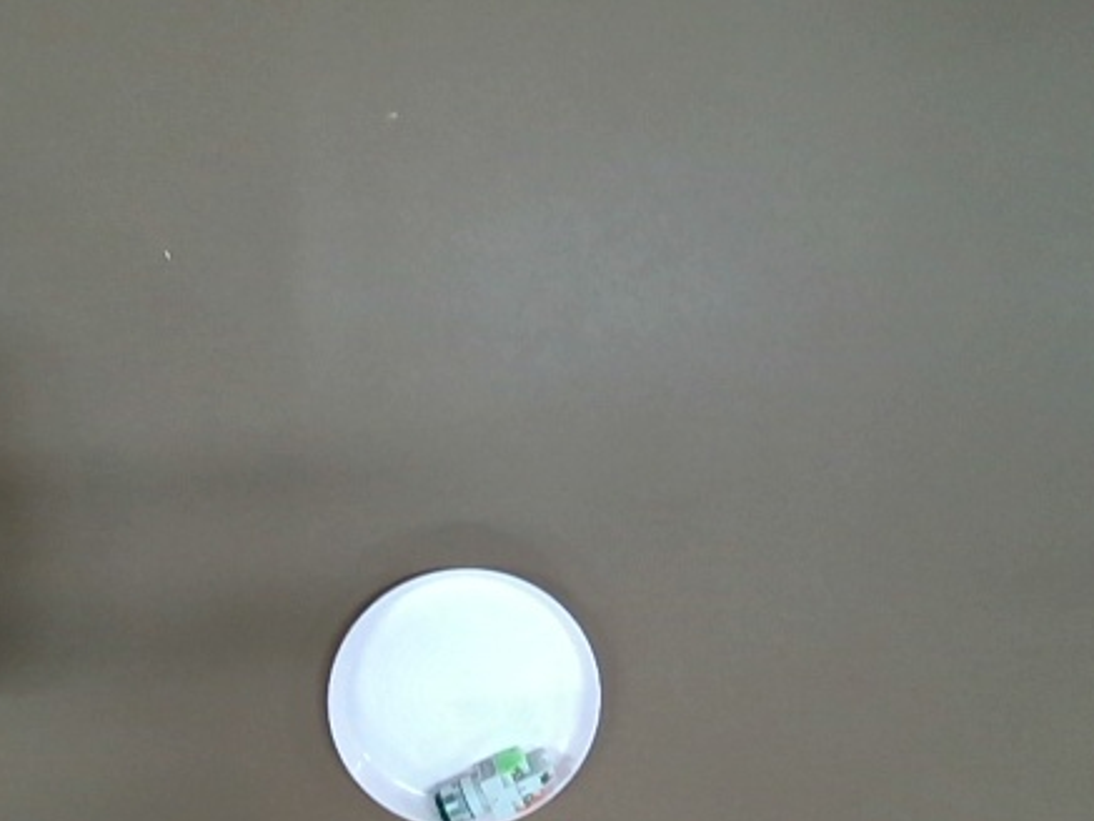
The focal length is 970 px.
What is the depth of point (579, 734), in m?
0.67
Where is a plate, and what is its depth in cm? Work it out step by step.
Position in the image: (464, 664)
Opposite edges: (329, 699), (599, 699)
Apparent size = 599 − 329 = 270 px
Physical size ≈ 18.5 cm
Depth = focal length × physical size / apparent size = 970 × 18.5 / 270 = 66.5 cm
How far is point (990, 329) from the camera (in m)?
0.65
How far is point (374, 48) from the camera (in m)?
0.60
